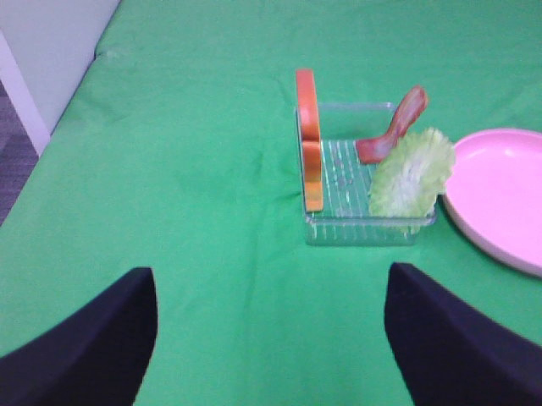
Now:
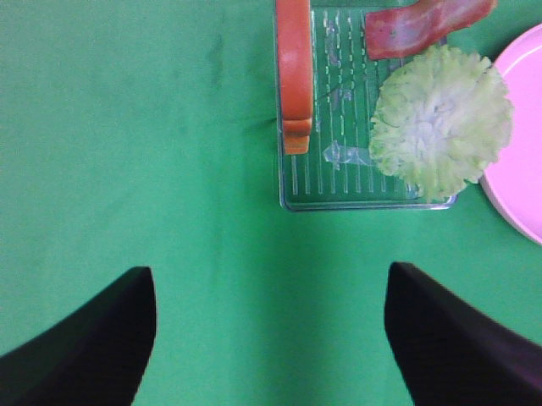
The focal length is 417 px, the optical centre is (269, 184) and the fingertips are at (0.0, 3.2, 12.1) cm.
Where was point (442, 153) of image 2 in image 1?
[419, 192]
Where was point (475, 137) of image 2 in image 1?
[435, 170]
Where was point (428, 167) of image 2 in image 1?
[413, 207]
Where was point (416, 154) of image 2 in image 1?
[403, 205]
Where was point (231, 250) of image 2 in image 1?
[265, 269]
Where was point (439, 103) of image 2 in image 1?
[410, 166]
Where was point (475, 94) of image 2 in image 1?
[430, 149]
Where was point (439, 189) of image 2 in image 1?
[423, 213]
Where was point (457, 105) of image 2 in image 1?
[421, 161]
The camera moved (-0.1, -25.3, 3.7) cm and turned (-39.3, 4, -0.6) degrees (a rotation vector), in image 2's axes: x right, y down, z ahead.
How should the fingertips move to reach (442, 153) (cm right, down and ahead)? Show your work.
Match in image 1: (419, 192)
Lens distortion: small
Corrected for the turn = (419, 192) rotated by (39.3, -4, 0.6) degrees = (422, -138)
Disparity in y = -138 - 153 = -291 px
Pixels from centre = -138 - 184 = -322 px
Depth = (focal length × move down - pixels from centre × move ahead) / disparity = (417 × (-25.3) - (-322) × 3.7) / (-291) = (-10550.1 - (-1191.4)) / (-291) = -9358.7 / (-291) = 32.2 cm
Right of the camera = (x - centre x) × depth / focal length = (442 - 269) × 32.2 / 417 = 13.4 cm
Down from the camera = (y - centre y) × depth / focal length = (153 - 184) × 32.2 / 417 = -2.4 cm
Offset = (right, down, depth) - fingertips = (13.4, -2.4, 32.2) - (0.0, 3.2, 12.1) = (13.4, -5.6, 20.1) cm
Would closing now pinch that exact spot? no
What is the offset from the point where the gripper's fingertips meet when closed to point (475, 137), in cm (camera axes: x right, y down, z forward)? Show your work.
Match in image 1: (435, 170)
Lens distortion: small
Corrected for the turn = (435, 170) rotated by (39.3, -4, 0.6) degrees = (450, -172)
Disparity in y = -172 - 137 = -309 px
Pixels from centre = -172 - 184 = -356 px
Depth = (focal length × move down - pixels from centre × move ahead) / disparity = (417 × (-25.3) - (-356) × 3.7) / (-309) = (-10550.1 - (-1317.2)) / (-309) = -9232.9 / (-309) = 29.9 cm
Right of the camera = (x - centre x) × depth / focal length = (475 - 269) × 29.9 / 417 = 14.8 cm
Down from the camera = (y - centre y) × depth / focal length = (137 - 184) × 29.9 / 417 = -3.4 cm
Offset = (right, down, depth) - fingertips = (14.8, -3.4, 29.9) - (0.0, 3.2, 12.1) = (14.8, -6.6, 17.8) cm
Would closing now pinch that exact spot? no
